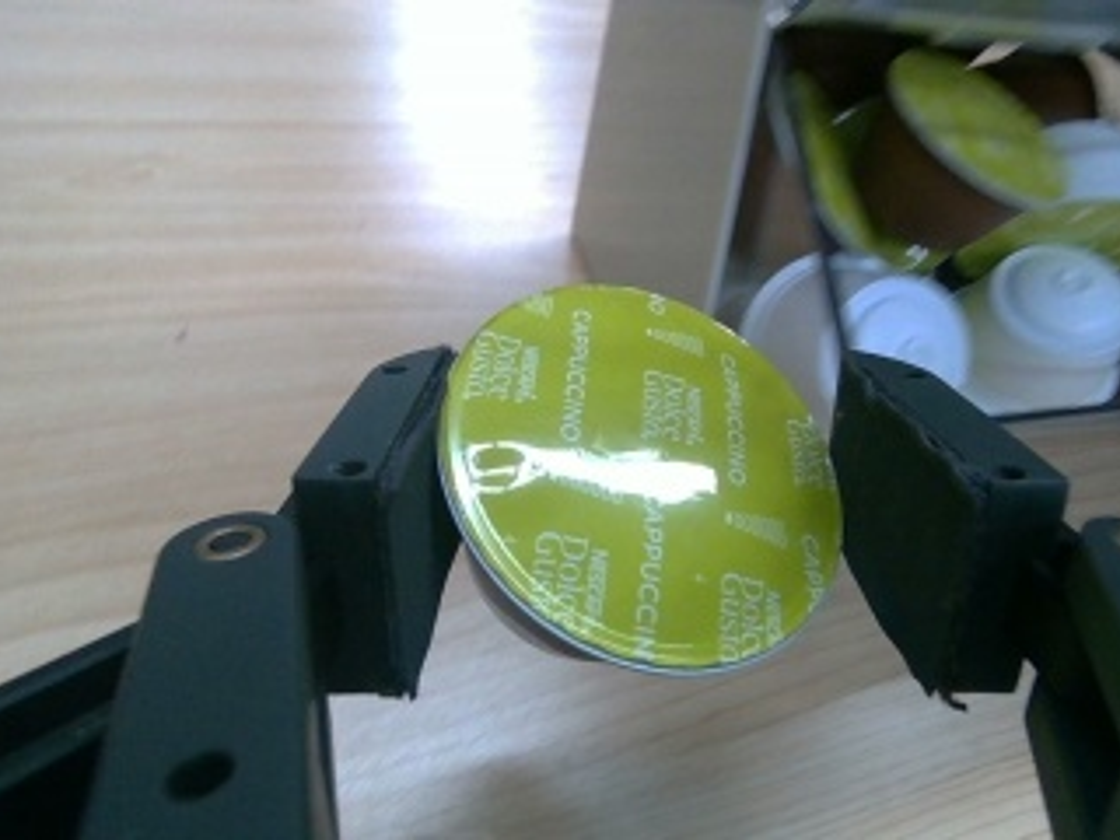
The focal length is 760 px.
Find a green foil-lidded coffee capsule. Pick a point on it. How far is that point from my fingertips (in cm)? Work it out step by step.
Where the fingertips would meet: pixel (632, 387), depth: about 10.8 cm
Green foil-lidded coffee capsule: pixel (638, 460), depth: about 8.2 cm
Forward = object depth - fingertip depth = 8.2 - 10.8 = -2.6 cm
Right of the fingertips: about 0.0 cm
Down from the fingertips: about 0.9 cm
Total distance = sqrt(forward^2 + right^2 + down^2) = sqrt((-2.6)^2 + 0.0^2 + 0.9^2) = 2.8 cm
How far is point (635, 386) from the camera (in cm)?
8.6
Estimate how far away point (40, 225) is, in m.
0.25
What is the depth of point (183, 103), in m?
0.31
